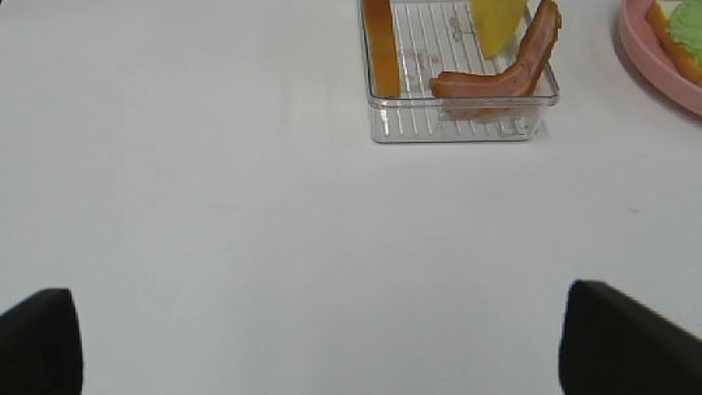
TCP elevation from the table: 24 centimetres
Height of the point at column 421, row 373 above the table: 0 centimetres
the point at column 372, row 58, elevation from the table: 5 centimetres
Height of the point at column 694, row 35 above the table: 3 centimetres
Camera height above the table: 36 centimetres
